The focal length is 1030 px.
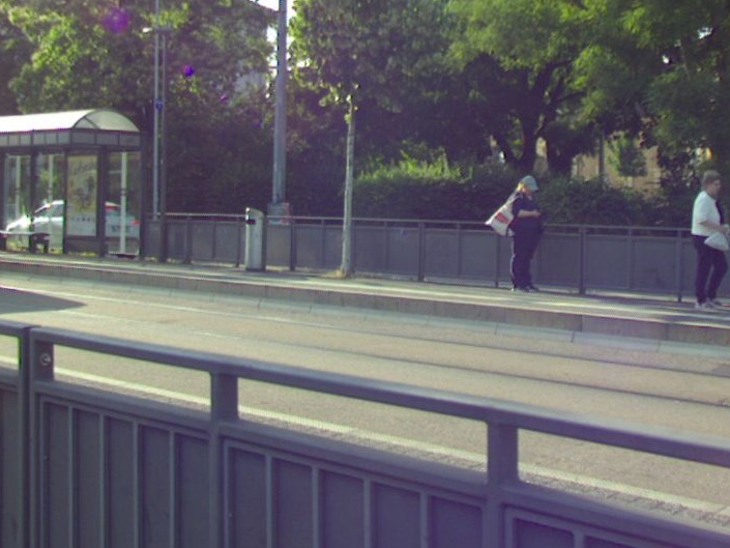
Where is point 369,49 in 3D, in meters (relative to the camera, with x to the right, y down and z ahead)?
(0.06, -3.41, 15.91)

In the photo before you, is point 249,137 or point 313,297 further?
point 249,137

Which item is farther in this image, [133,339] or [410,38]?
[410,38]

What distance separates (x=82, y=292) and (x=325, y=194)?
56.5 feet

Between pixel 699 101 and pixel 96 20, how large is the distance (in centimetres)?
2126

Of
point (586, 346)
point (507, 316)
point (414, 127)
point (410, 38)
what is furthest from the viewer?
point (414, 127)

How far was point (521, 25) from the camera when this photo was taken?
22851 millimetres

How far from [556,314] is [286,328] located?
3.27m

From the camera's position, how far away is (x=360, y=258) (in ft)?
56.8

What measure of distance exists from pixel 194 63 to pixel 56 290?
18.3 meters

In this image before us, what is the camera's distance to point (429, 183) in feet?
97.8

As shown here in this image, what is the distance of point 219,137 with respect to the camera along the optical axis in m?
34.2

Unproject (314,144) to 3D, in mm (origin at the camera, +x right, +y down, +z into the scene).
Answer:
(-1765, -4307, 34974)

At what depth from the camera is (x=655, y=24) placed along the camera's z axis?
20076 mm

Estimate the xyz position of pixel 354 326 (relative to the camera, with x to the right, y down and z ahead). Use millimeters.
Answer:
(-141, 629, 13079)

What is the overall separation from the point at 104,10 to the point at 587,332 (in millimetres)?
26806

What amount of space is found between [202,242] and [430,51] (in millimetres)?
6426

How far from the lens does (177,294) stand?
15997 mm

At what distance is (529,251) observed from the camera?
14.8m

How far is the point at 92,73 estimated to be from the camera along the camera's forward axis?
3627cm

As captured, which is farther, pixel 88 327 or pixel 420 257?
pixel 420 257

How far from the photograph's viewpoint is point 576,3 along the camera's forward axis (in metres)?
24.5

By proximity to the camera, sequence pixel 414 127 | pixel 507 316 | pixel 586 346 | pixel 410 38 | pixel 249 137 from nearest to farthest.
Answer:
pixel 586 346
pixel 507 316
pixel 410 38
pixel 249 137
pixel 414 127
